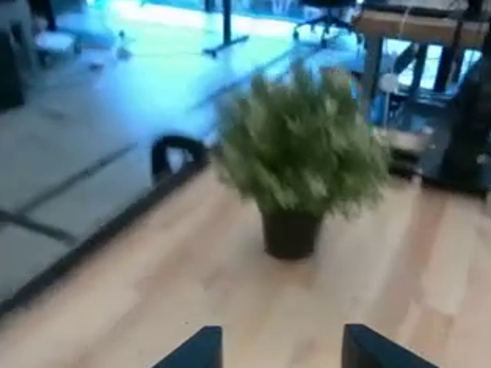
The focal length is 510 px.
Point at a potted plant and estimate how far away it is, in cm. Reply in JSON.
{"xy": [303, 158], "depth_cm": 48.6}
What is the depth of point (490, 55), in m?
0.650
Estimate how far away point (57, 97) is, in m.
3.525
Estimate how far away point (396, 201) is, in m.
0.724
